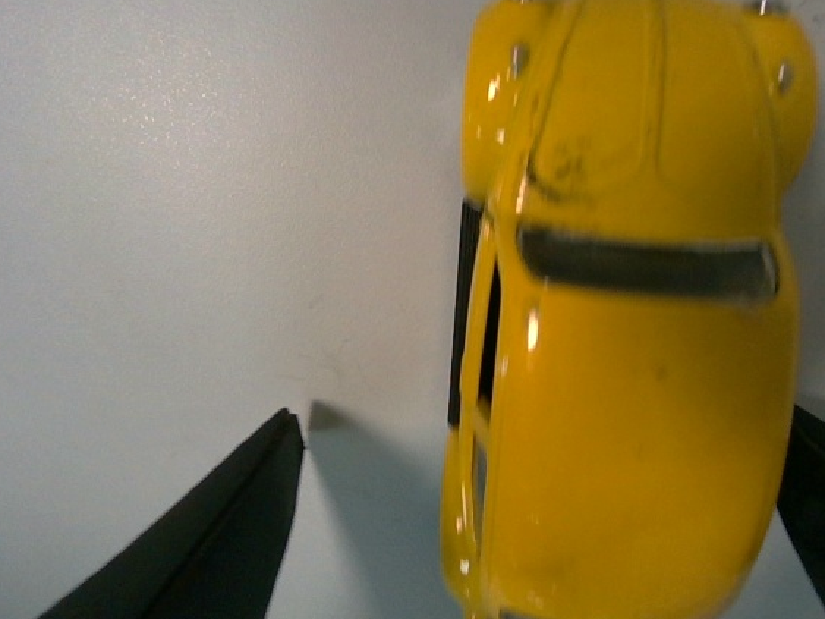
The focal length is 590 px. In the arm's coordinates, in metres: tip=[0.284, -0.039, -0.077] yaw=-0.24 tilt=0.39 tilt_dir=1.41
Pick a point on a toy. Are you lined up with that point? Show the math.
Toy: pixel (642, 367)
Going straight down, the gripper lands at: (499, 415)
Gap right in the picture ≈ 0.014 m
Gap up in the picture ≈ 0.018 m
Picture right, in the arm's axes = (cos(yaw), sin(yaw)) = (cos(-0.24), sin(-0.24)) = (0.971, -0.238)
Picture up, in the arm's axes = (-sin(yaw), cos(yaw)) = (0.238, 0.971)
Move = gap right × picture right + gap up × picture up = 0.014 × (0.971, -0.238) + 0.018 × (0.238, 0.971) = (0.018, 0.014) m
Goal = tip + move = (0.284, -0.039) + (0.018, 0.014) = (0.302, -0.025) m
Length of the move = √(0.018² + 0.014²) = 0.023 m
Lined up (within 0.02 m)? 0.023 ≥ 0.02, so no
